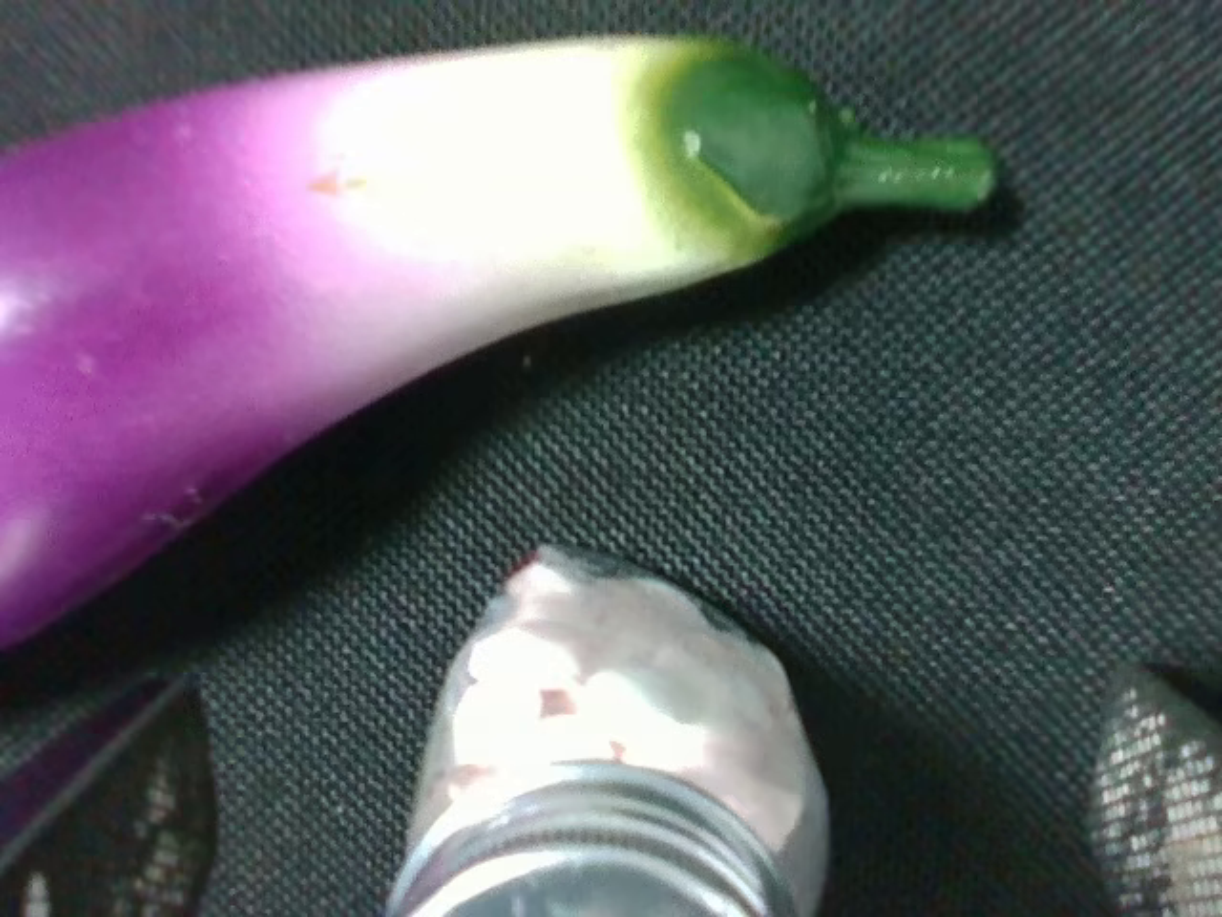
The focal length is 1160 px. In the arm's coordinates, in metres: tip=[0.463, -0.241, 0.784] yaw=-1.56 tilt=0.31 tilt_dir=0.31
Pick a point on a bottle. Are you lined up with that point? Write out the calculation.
Bottle: at (621, 768)
Spot straight below the gripper: (650, 649)
Offset right in the picture ≈ -0.001 m
Offset up in the picture ≈ 0.009 m (measured in the arm's xy plane; from this camera angle, the point appears below the landing spot)
Picture right, in the arm's axes = (cos(yaw), sin(yaw)) = (cos(-1.56), sin(-1.56)) = (0.011, -1.000)
Picture up, in the arm's axes = (-sin(yaw), cos(yaw)) = (1.000, 0.011)
Move = offset right × picture right + offset up × picture up = -0.001 × (0.011, -1.000) + 0.009 × (1.000, 0.011) = (0.009, 0.001) m
New position = tip + move = (0.463, -0.241) + (0.009, 0.001) = (0.472, -0.240) m
Distance to move = √(0.009² + 0.001²) = 0.009 m
Lined up (within 0.02 m)? 0.009 < 0.02, so yes
